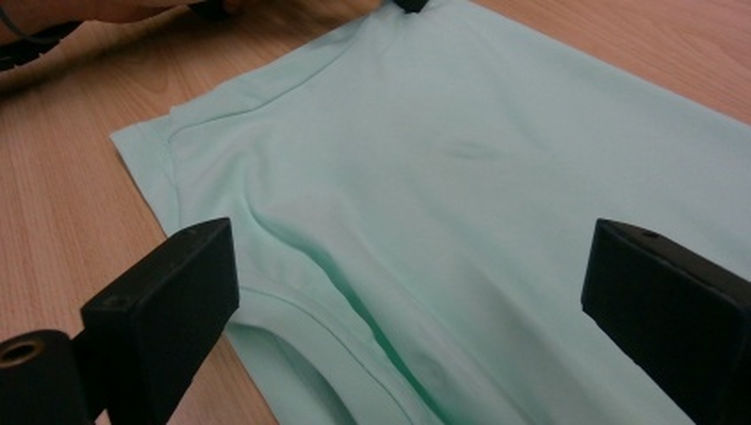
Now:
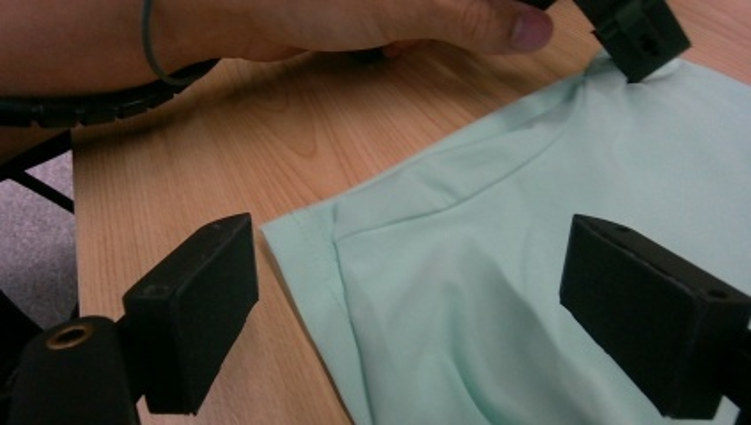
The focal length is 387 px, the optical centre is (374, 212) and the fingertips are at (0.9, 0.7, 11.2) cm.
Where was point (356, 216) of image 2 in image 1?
[184, 118]
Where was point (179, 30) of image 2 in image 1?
out of view
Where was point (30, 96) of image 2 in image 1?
out of view
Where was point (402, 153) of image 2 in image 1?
[230, 77]
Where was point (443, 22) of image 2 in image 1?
out of view
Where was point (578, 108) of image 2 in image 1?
[360, 32]
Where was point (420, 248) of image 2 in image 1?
[232, 135]
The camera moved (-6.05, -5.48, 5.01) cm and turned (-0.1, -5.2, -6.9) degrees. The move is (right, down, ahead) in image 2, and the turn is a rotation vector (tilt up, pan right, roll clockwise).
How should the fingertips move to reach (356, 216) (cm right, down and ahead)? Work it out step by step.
In image 1: (184, 118)
Lens distortion: small
With the camera's turn undone = (184, 118) rotated by (0.1, 5.2, 6.9) degrees = (238, 102)
Shift in x = 238 − 356 = -118 px
Pixels from centre = 238 − 374 = -136 px
Depth = (focal length × move right − pixels from centre × move ahead) / shift = (387 × (-6.05) − (-136) × 5.01) / (-118) = (-2341.35 − (-681.36)) / (-118) = -1659.99 / (-118) = 14.1 cm
Right of the camera = (x − centre x) × depth / focal length = (356 − 374) × 14.1 / 387 = -0.7 cm
Down from the camera = (y − centre y) × depth / focal length = (216 − 212) × 14.1 / 387 = 0.1 cm
From the fingertips = (right, down, depth) − fingertips = (-0.7, 0.1, 14.1) − (0.9, 0.7, 11.2) = (-1.6, -0.6, 2.9) cm
Would closing now pinch that exact spot? no
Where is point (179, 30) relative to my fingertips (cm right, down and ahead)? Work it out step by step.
In image 1: out of view, so can't triangulate
Depth by eye ≈ 15.7 cm
Right of the camera = (x − centre x) × depth / focal length = (179 − 374) × 15.7 / 387 = -7.9 cm
Down from the camera = (y − centre y) × depth / focal length = (30 − 212) × 15.7 / 387 = -7.4 cm
From the fingertips = (right, down, depth) − fingertips = (-7.9, -7.4, 15.7) − (0.9, 0.7, 11.2) = (-8.8, -8.1, 4.5) cm
Would closing now pinch that exact spot? no
